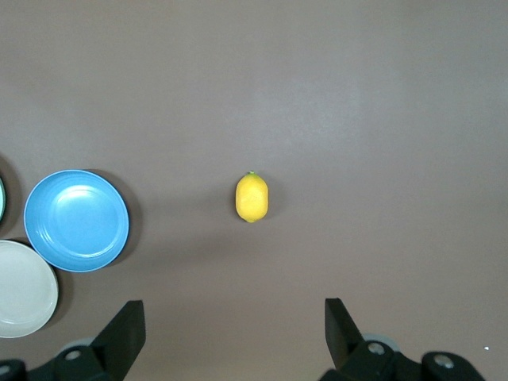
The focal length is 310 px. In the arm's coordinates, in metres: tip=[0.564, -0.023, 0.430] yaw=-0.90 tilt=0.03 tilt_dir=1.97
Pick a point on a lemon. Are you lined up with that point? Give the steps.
Lemon: pixel (251, 188)
Where the gripper would land: (252, 202)
Offset right in the picture ≈ -0.003 m
Offset up in the picture ≈ 0.024 m
Picture right, in the arm's axes = (cos(yaw), sin(yaw)) = (cos(-0.90), sin(-0.90)) = (0.622, -0.783)
Picture up, in the arm's axes = (-sin(yaw), cos(yaw)) = (0.783, 0.622)
Move = offset right × picture right + offset up × picture up = -0.003 × (0.622, -0.783) + 0.024 × (0.783, 0.622) = (0.017, 0.017) m
New position = tip + move = (0.564, -0.023) + (0.017, 0.017) = (0.581, -0.006) m
Distance to move = √(0.017² + 0.017²) = 0.024 m
Lined up (within 0.02 m)? 0.024 ≥ 0.02, so no
